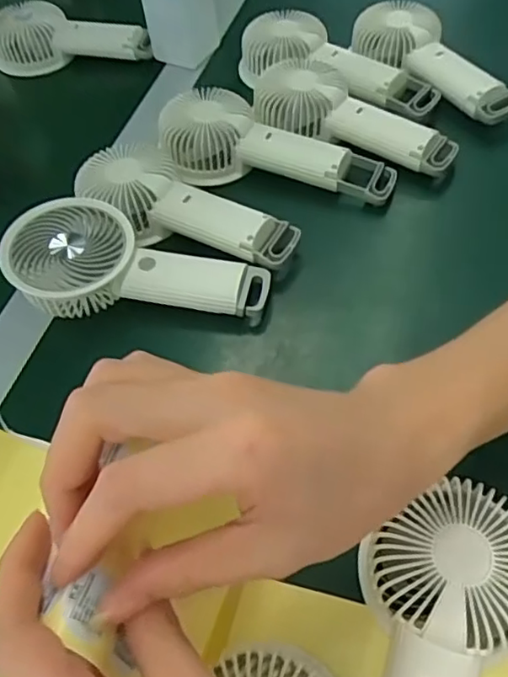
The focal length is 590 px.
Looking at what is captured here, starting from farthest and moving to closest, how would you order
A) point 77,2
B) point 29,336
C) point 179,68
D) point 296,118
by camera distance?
point 77,2 > point 179,68 > point 296,118 > point 29,336

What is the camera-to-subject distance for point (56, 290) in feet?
1.292

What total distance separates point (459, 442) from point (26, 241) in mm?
319

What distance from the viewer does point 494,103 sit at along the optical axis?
19.23 inches

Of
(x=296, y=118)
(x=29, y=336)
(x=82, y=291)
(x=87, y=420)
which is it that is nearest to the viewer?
(x=87, y=420)

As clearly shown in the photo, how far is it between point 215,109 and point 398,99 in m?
0.166

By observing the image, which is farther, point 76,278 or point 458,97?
point 458,97

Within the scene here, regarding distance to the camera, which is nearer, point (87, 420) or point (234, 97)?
point (87, 420)

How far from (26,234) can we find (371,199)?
25.9 cm

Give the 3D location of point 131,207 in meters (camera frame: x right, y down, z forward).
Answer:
(-0.094, -0.100, 0.450)

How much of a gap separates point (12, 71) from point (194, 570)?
602 millimetres

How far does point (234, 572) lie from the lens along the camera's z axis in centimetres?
20.9

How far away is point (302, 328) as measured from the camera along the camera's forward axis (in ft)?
1.355

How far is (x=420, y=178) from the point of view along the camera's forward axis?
47.5 cm

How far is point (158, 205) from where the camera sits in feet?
1.465

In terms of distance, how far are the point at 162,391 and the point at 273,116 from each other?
1.192ft

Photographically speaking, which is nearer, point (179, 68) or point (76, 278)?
point (76, 278)

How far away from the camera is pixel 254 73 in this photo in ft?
1.819

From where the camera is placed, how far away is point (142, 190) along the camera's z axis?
1.453ft

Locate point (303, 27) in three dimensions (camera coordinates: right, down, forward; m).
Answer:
(0.046, -0.288, 0.541)

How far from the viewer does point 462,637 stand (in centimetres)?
26.8

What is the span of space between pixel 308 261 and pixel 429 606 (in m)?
0.252

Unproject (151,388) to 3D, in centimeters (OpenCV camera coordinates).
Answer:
(-3.6, 1.8, 21.0)
